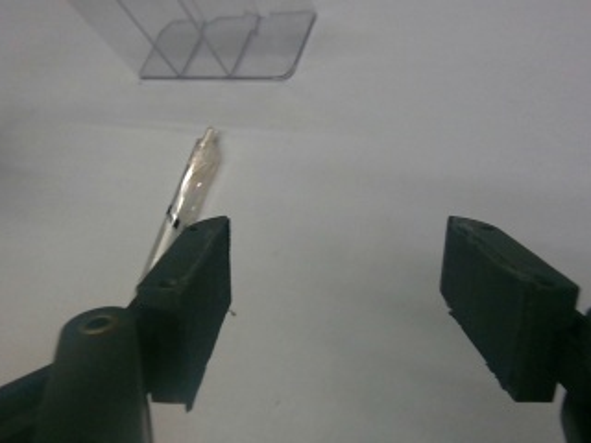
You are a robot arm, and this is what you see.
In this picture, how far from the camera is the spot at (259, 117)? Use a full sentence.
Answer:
The z-distance from the camera to the spot at (259, 117) is 234 mm.
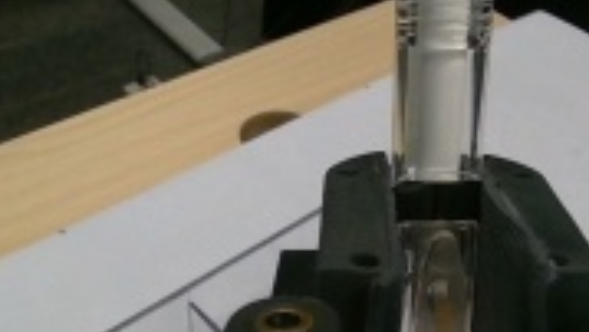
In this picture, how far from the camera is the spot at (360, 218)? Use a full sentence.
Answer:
The z-distance from the camera to the spot at (360, 218) is 92 mm.
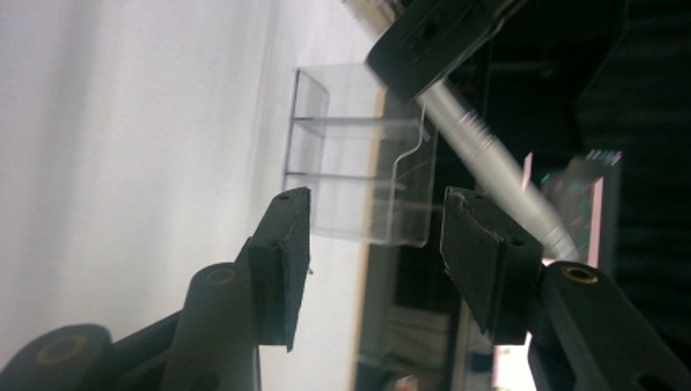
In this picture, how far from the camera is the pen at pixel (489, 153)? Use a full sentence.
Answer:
The z-distance from the camera to the pen at pixel (489, 153) is 136 mm.
